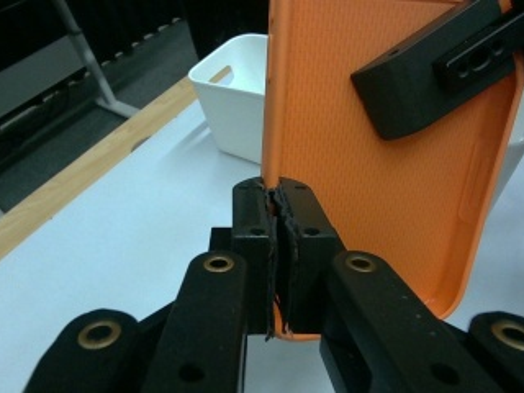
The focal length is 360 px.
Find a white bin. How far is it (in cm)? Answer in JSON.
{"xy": [225, 102], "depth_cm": 32.7}
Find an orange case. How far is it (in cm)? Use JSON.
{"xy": [403, 190], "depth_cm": 12.0}
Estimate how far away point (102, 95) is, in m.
1.81
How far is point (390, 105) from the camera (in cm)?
10.2
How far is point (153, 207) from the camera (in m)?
0.37
